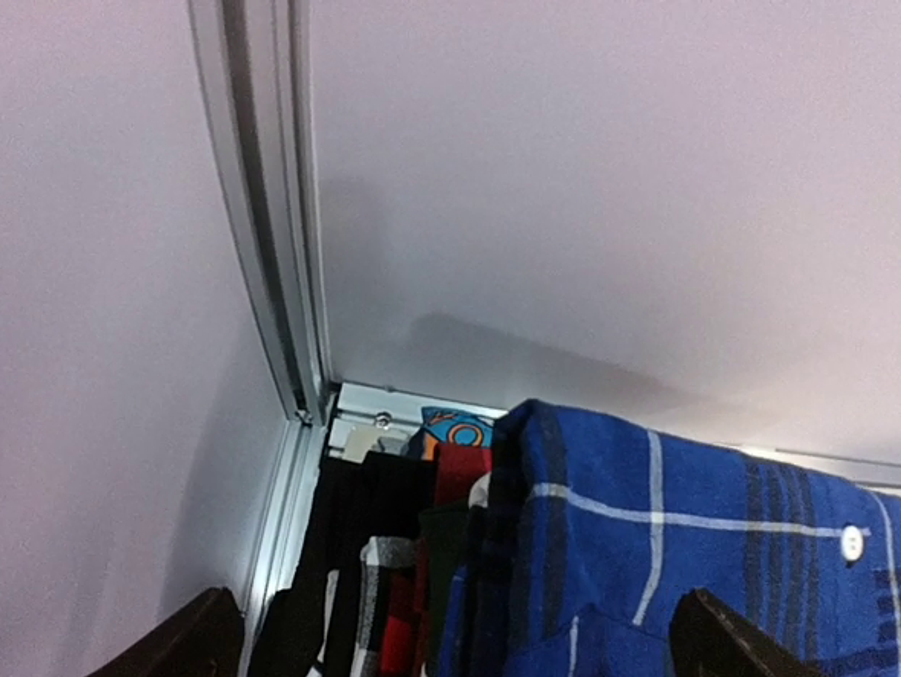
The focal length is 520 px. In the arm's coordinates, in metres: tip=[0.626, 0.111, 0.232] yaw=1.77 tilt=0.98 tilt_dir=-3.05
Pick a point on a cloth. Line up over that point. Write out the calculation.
Cloth: pixel (616, 515)
Where the gripper would land: (439, 630)
Error right in the image ≈ 0.044 m
Error up in the image ≈ 0.028 m
Image right, in the arm's axes = (cos(yaw), sin(yaw)) = (cos(1.77), sin(1.77)) = (-0.198, 0.980)
Image up, in the arm's axes = (-sin(yaw), cos(yaw)) = (-0.980, -0.198)
Move = error right × image right + error up × image up = 0.044 × (-0.198, 0.980) + 0.028 × (-0.980, -0.198) = (-0.036, 0.038) m
New position = tip + move = (0.626, 0.111) + (-0.036, 0.038) = (0.590, 0.149) m
Length of the move = √((-0.036)² + 0.038²) = 0.052 m
Lined up before moving (within 0.02 m)? 0.052 ≥ 0.02, so no
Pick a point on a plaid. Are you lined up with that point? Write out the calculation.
Plaid: pixel (385, 553)
Where the gripper would land: (439, 630)
Error right in the image ≈ -0.012 m
Error up in the image ≈ 0.033 m
Image right, in the arm's axes = (cos(yaw), sin(yaw)) = (cos(1.77), sin(1.77)) = (-0.198, 0.980)
Image up, in the arm's axes = (-sin(yaw), cos(yaw)) = (-0.980, -0.198)
Move = error right × image right + error up × image up = -0.012 × (-0.198, 0.980) + 0.033 × (-0.980, -0.198) = (-0.030, -0.018) m
New position = tip + move = (0.626, 0.111) + (-0.030, -0.018) = (0.596, 0.093) m
Length of the move = √((-0.030)² + (-0.018)²) = 0.035 m
Lined up (within 0.02 m)? 0.035 ≥ 0.02, so no
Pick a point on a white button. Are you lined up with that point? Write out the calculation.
White button: pixel (852, 543)
Where the gripper would land: (439, 630)
Error right in the image ≈ 0.148 m
Error up in the image ≈ 0.013 m
Image right, in the arm's axes = (cos(yaw), sin(yaw)) = (cos(1.77), sin(1.77)) = (-0.198, 0.980)
Image up, in the arm's axes = (-sin(yaw), cos(yaw)) = (-0.980, -0.198)
Move = error right × image right + error up × image up = 0.148 × (-0.198, 0.980) + 0.013 × (-0.980, -0.198) = (-0.042, 0.142) m
New position = tip + move = (0.626, 0.111) + (-0.042, 0.142) = (0.584, 0.253) m
Length of the move = √((-0.042)² + 0.142²) = 0.148 m
Lined up (within 0.02 m)? 0.148 ≥ 0.02, so no
